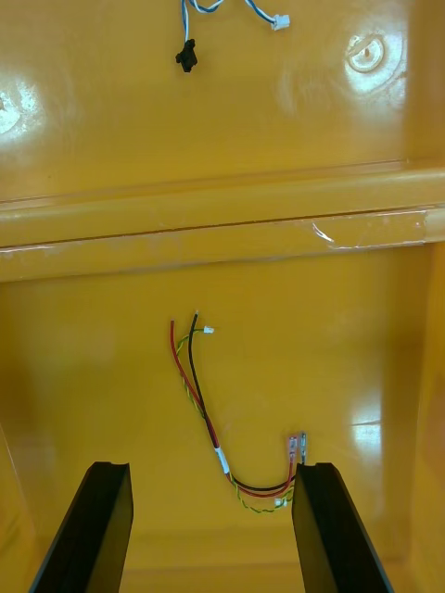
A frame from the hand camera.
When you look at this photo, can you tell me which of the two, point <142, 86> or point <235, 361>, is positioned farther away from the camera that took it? Point <235, 361>.
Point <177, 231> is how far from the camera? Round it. About 16 centimetres.
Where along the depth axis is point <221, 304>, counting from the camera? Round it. About 23 centimetres.
